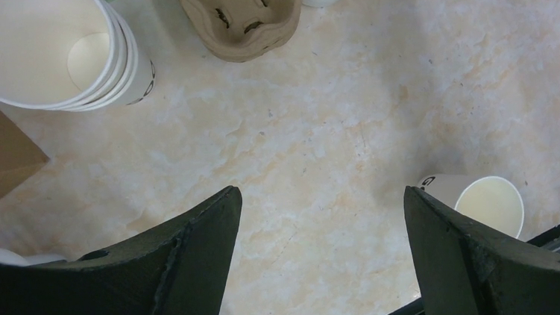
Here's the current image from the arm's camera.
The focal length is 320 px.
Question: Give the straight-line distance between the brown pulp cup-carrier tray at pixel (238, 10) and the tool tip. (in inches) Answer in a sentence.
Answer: The gap from the gripper tips to the brown pulp cup-carrier tray at pixel (238, 10) is around 10.4 inches.

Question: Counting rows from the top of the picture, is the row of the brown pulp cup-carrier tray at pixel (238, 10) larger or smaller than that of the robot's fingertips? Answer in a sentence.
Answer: The row number is smaller for the brown pulp cup-carrier tray at pixel (238, 10).

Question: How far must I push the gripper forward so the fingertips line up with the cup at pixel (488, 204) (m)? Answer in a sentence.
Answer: Projected onto the approach axis, the distance from the fingertips to the cup at pixel (488, 204) comes to 0.117 meters.

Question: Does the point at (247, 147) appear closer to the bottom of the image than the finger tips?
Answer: No.

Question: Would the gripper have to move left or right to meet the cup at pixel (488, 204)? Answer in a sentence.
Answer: Horizontally, the cup at pixel (488, 204) is offset from the gripper to the right.

